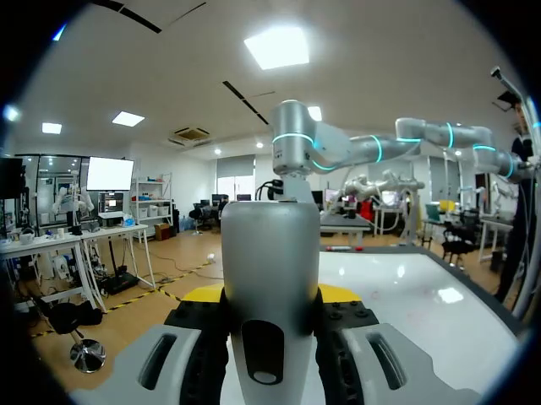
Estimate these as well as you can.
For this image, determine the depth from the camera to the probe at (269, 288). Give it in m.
0.07
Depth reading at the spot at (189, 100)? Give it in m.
2.31
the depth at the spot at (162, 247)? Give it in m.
3.15
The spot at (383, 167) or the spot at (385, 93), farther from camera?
spot at (383, 167)
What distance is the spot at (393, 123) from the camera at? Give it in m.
2.90
